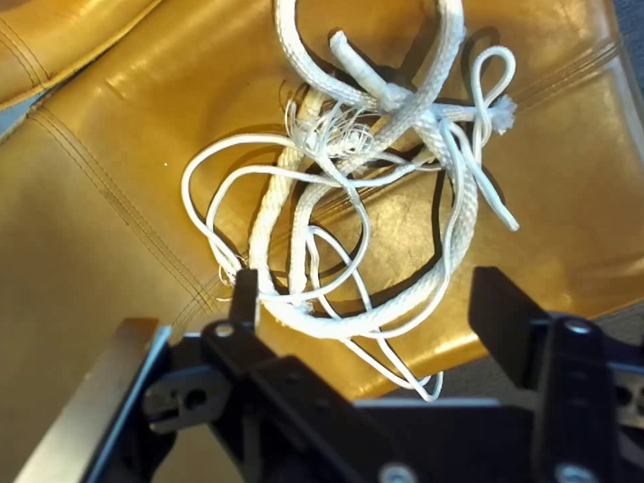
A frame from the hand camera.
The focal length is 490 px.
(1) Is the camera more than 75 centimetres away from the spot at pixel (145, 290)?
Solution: No
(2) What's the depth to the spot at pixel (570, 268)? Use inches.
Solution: About 18.4 inches.
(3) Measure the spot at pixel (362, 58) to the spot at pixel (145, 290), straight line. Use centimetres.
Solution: My estimate is 24.9 centimetres.
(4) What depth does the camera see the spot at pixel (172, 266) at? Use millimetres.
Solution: The spot at pixel (172, 266) sits about 420 millimetres away.
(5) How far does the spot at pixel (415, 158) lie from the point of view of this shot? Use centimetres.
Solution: Somewhere near 41.3 centimetres.
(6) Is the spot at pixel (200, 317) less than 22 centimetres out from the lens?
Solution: No
